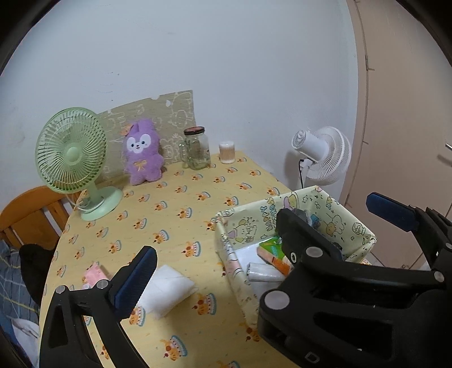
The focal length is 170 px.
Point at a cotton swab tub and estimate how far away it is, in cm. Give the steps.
Pixel: (226, 153)
Edge pixels: (226, 141), (227, 164)
Span in pixels = √((227 − 226)² + (164 − 141)²) = 23 px
True span ≈ 8.2 cm
Depth = focal length × true span / span in pixels = 170 × 8.2 / 23 = 60.6 cm
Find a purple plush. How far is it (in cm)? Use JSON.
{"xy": [143, 151], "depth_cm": 50.7}
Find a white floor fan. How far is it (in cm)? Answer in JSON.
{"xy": [325, 156], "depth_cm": 67.0}
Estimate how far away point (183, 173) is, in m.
0.583
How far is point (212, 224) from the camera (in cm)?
37.2
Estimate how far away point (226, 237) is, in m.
0.208
